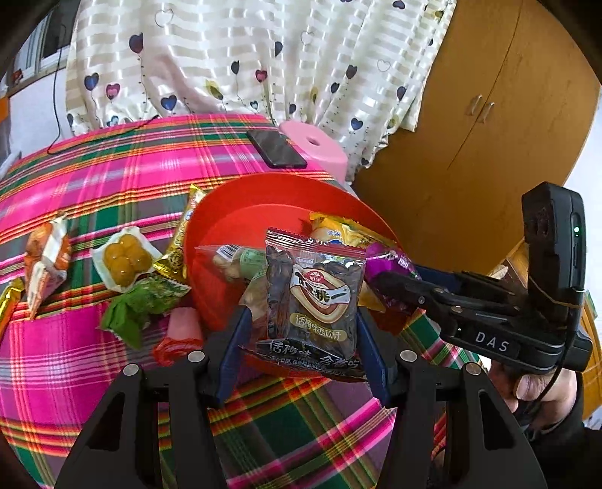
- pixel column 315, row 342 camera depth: 0.097 m
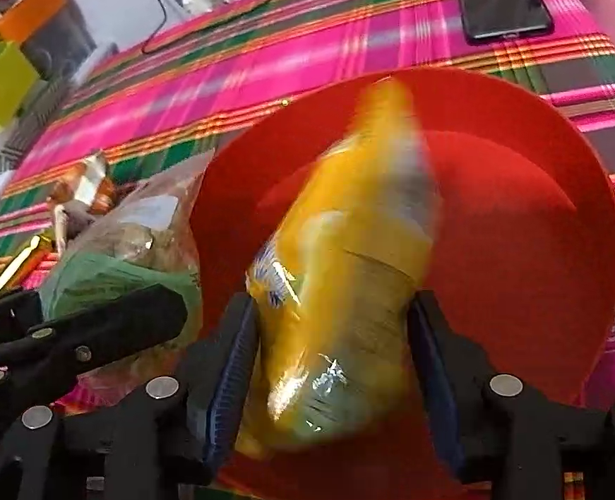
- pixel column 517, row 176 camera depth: 0.205 m
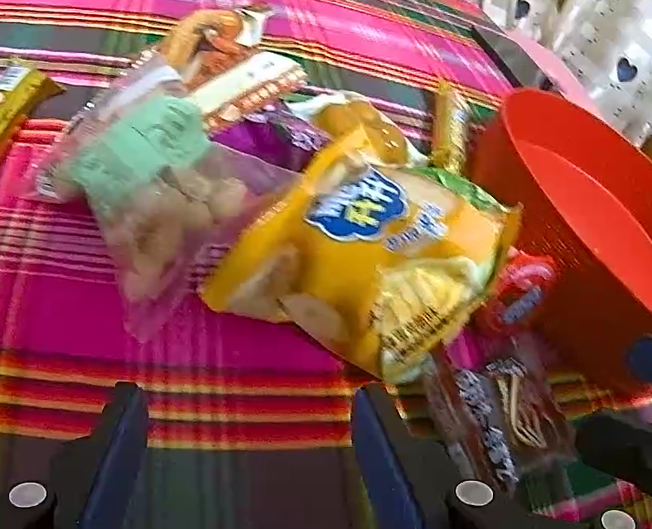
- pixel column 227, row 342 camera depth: 0.181 m
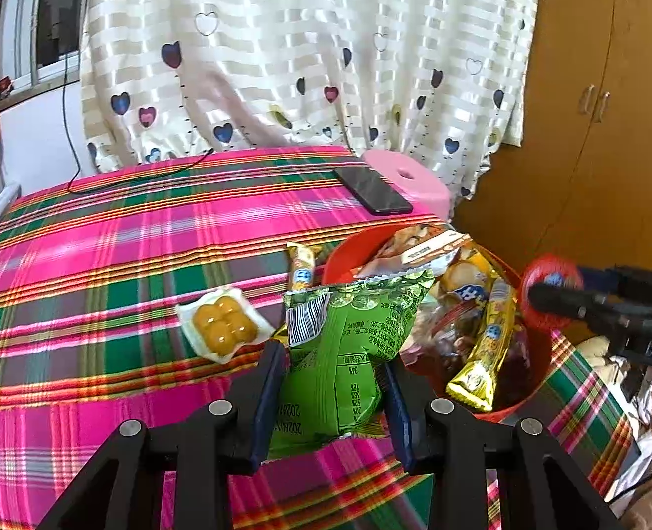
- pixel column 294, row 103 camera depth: 0.644 m
